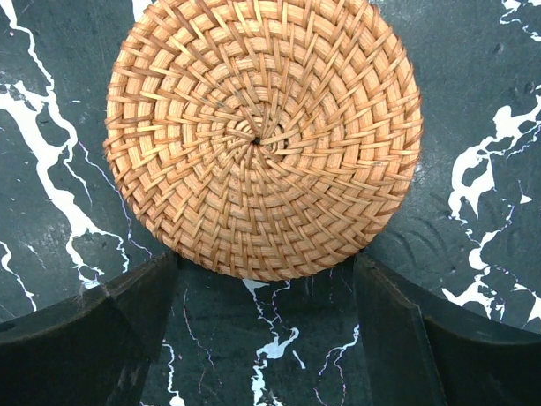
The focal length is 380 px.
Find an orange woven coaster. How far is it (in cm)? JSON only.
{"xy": [264, 121], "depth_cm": 12.0}
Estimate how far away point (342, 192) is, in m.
0.122
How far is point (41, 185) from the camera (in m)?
0.143
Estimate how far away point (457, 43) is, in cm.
12.3
